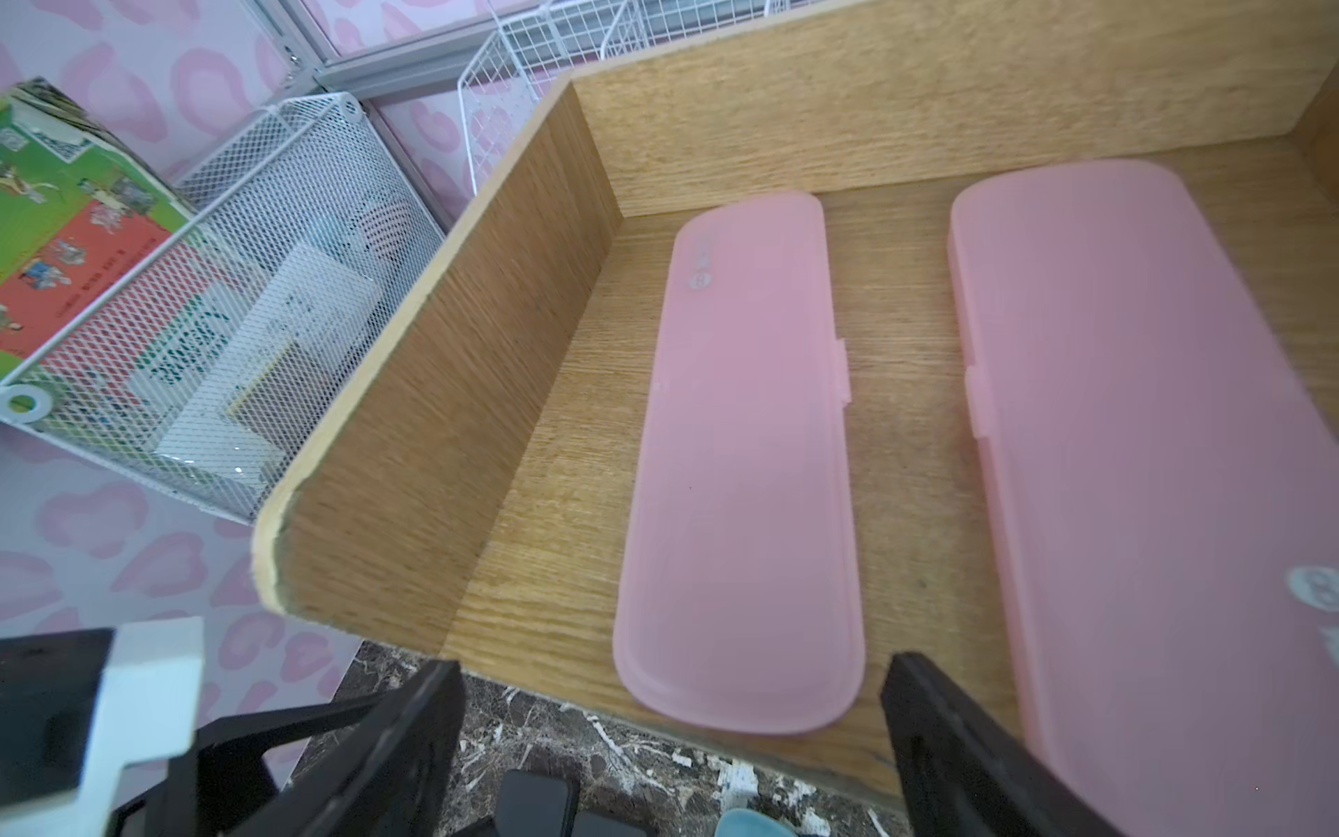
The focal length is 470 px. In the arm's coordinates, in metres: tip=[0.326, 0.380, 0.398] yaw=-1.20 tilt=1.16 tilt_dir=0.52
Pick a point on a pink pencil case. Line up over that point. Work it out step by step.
Pink pencil case: at (736, 623)
Going straight down, the gripper lands at: (720, 727)
Gap right in the picture ≈ 0.008 m
Gap up in the picture ≈ 0.025 m
Picture right, in the arm's axes = (cos(yaw), sin(yaw)) = (cos(-1.20), sin(-1.20)) = (0.362, -0.932)
Picture up, in the arm's axes = (-sin(yaw), cos(yaw)) = (0.932, 0.362)
Move = gap right × picture right + gap up × picture up = 0.008 × (0.362, -0.932) + 0.025 × (0.932, 0.362) = (0.026, 0.002) m
Goal = tip + move = (0.326, 0.380) + (0.026, 0.002) = (0.352, 0.382) m
Distance to move = √(0.026² + 0.002²) = 0.026 m
Lined up to begin with (within 0.02 m)? 0.026 ≥ 0.02, so no
